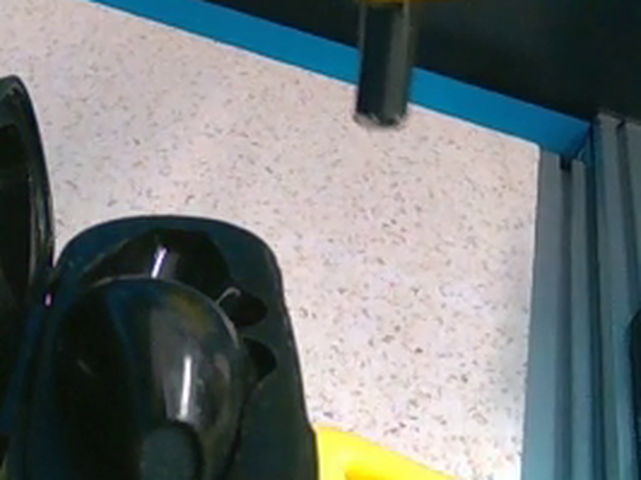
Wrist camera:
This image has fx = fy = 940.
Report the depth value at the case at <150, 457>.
5.7 cm
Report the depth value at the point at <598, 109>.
70.6 cm
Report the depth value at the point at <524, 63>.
69.7 cm
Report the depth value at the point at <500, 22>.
68.2 cm
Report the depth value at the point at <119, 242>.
8.7 cm
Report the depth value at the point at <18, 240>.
8.3 cm
